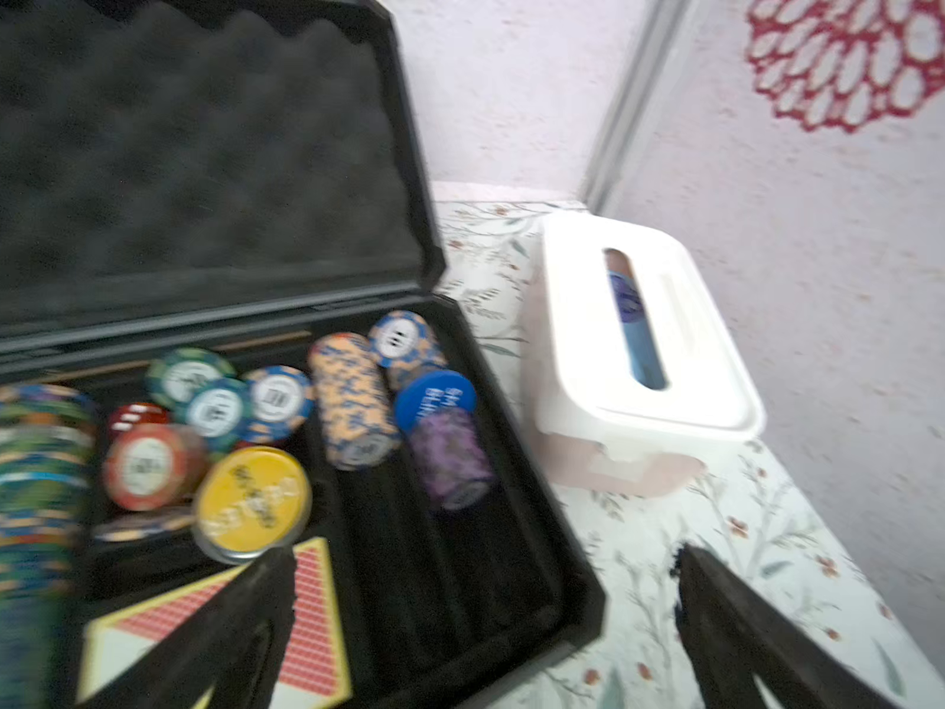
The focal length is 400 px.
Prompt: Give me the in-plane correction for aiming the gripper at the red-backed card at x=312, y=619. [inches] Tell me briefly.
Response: Needs 3.1 inches left and 3.6 inches down to point at the red-backed card at x=312, y=619.

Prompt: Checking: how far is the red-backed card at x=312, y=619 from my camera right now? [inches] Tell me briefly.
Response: Roughly 7.0 inches from the viewpoint.

